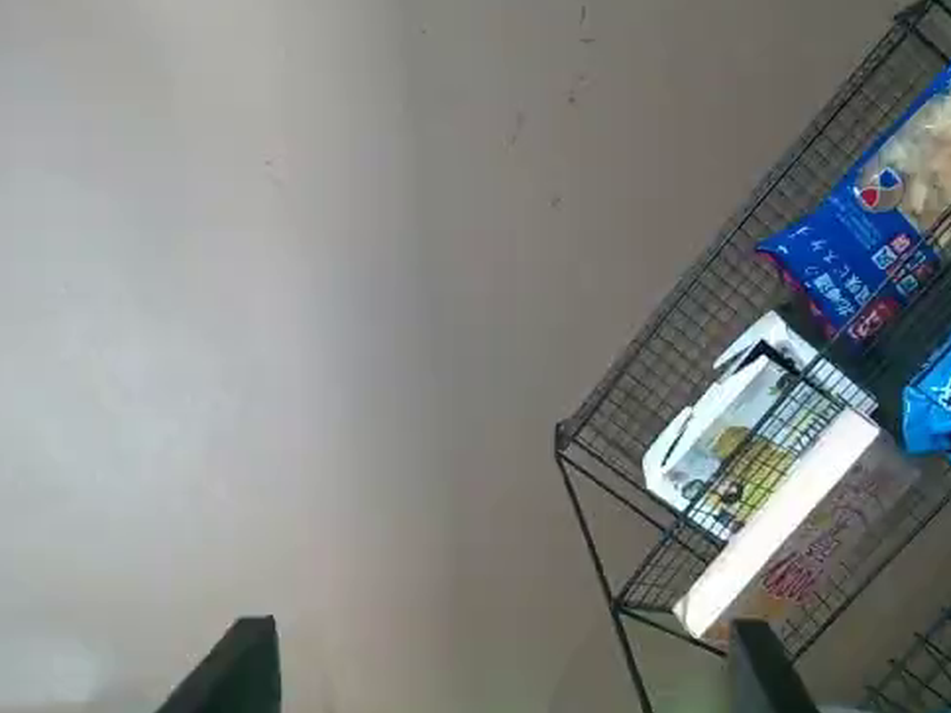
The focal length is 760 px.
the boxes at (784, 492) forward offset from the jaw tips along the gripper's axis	25.5 cm
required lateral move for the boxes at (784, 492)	Right
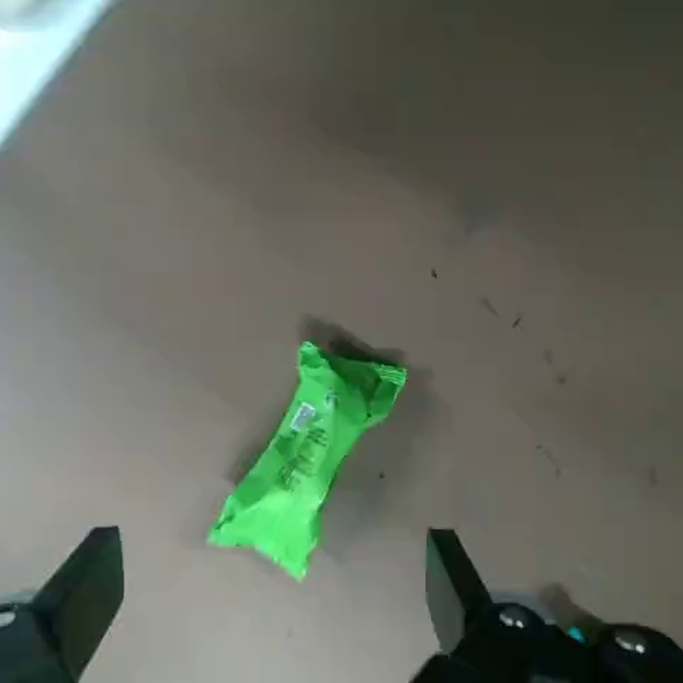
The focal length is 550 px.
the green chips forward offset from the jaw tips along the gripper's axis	13.0 cm
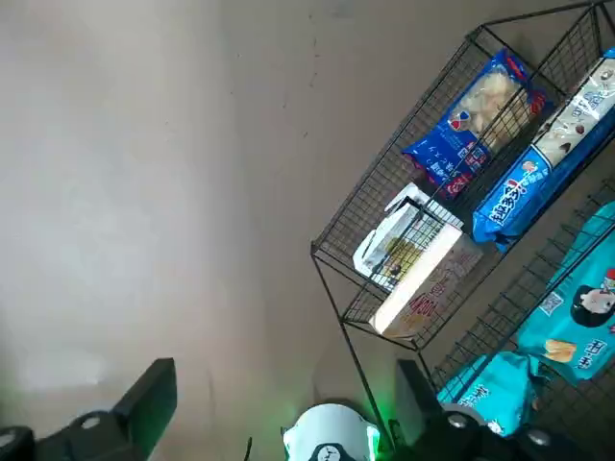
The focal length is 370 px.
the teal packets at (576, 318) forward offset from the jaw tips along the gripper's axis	8.6 cm
